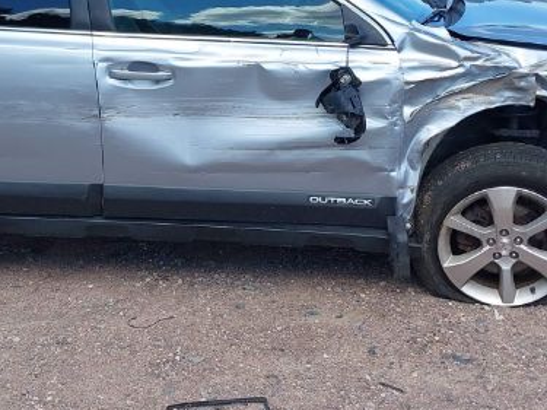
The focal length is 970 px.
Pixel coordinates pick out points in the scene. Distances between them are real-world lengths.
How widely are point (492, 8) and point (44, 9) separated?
6.90ft

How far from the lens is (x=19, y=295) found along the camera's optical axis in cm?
446

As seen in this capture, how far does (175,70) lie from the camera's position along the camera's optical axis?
13.1 feet

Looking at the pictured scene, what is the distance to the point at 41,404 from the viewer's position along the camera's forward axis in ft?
11.7

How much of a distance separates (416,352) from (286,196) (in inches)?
32.0

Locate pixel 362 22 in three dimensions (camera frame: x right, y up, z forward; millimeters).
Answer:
(362, 746, 3992)

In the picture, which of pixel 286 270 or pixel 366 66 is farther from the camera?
pixel 286 270

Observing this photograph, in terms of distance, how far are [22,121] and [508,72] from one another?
2027mm

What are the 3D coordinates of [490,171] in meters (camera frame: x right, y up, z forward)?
(0.88, 0.14, 4.09)

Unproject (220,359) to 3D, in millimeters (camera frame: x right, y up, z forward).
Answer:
(-211, -608, 3900)

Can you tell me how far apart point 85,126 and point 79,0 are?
1.76 feet

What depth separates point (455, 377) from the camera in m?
3.80

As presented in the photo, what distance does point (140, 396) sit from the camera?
3.64 metres

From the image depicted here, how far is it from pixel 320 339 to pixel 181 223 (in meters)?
0.77

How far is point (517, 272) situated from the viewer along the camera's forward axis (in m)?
4.31

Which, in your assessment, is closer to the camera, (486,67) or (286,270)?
(486,67)

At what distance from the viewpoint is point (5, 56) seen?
4.03 meters

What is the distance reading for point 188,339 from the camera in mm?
4056

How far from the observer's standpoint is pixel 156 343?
402cm

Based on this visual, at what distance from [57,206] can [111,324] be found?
22.4 inches
